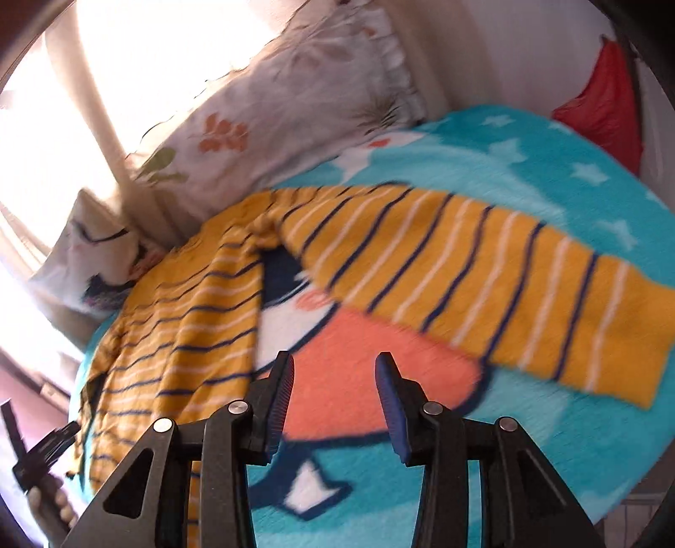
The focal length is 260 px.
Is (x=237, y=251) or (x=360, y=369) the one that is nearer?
(x=360, y=369)

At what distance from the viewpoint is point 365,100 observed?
294 mm

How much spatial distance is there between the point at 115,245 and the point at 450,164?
0.55 meters

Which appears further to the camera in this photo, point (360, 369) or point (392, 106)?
point (392, 106)

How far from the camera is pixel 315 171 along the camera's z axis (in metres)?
0.36

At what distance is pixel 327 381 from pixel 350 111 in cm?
34.3

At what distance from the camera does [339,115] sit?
304 mm

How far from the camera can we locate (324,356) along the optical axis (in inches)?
6.70

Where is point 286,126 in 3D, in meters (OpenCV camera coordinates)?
(-0.064, -0.225, 0.302)

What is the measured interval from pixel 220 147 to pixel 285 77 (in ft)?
0.44

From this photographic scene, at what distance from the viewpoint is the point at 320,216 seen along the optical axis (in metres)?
0.23

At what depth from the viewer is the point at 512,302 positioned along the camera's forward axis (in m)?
0.12

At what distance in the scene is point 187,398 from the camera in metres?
0.18

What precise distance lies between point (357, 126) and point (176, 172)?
28.6 cm

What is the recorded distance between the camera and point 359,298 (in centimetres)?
18.6

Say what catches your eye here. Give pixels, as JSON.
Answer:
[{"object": "red cloth", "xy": [603, 110]}]

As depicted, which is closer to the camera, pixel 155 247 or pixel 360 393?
pixel 360 393

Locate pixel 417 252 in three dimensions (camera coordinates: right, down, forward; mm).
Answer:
(61, -27, 180)
